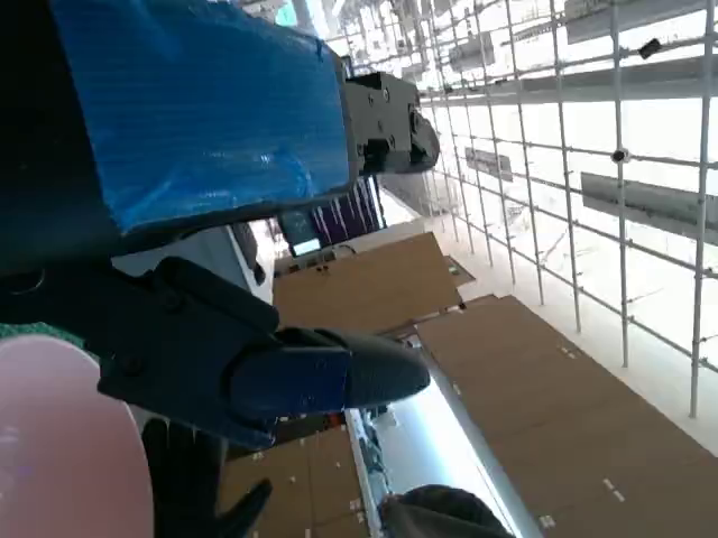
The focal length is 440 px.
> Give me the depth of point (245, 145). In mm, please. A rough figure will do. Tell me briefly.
Estimated at 63 mm.
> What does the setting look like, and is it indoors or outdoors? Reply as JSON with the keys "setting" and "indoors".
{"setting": "workshop or lab with large windows", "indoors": true}
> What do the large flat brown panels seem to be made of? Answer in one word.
Cardboard
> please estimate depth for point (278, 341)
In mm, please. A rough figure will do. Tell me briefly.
It's roughly 86 mm from the lens.
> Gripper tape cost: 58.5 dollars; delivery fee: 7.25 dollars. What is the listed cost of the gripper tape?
58.5 dollars
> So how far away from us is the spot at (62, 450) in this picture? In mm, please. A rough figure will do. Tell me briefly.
The camera is 287 mm from the spot at (62, 450).
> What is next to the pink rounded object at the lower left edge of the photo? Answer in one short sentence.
A black gloved-looking hand shape is next to the pink rounded object.
